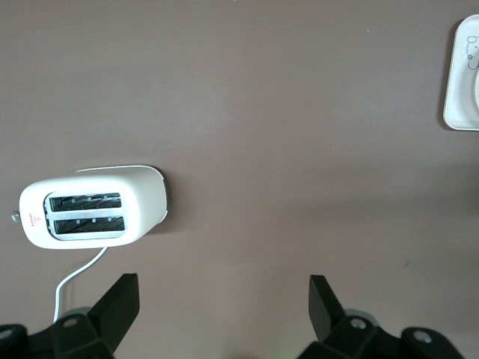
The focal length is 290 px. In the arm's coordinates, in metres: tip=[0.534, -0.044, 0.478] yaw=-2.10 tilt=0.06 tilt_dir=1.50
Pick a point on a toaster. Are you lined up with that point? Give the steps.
Toaster: at (93, 206)
Where the gripper would land: (248, 186)
Gap right in the picture ≈ -0.278 m
Gap up in the picture ≈ -0.018 m
Picture right, in the arm's axes = (cos(yaw), sin(yaw)) = (cos(-2.10), sin(-2.10)) = (-0.505, -0.863)
Picture up, in the arm's axes = (-sin(yaw), cos(yaw)) = (0.863, -0.505)
Move = gap right × picture right + gap up × picture up = -0.278 × (-0.505, -0.863) + (-0.018) × (0.863, -0.505) = (0.125, 0.249) m
New position = tip + move = (0.534, -0.044) + (0.125, 0.249) = (0.659, 0.205) m
Length of the move = √(0.125² + 0.249²) = 0.279 m
Lined up (within 0.02 m)? 0.279 ≥ 0.02, so no
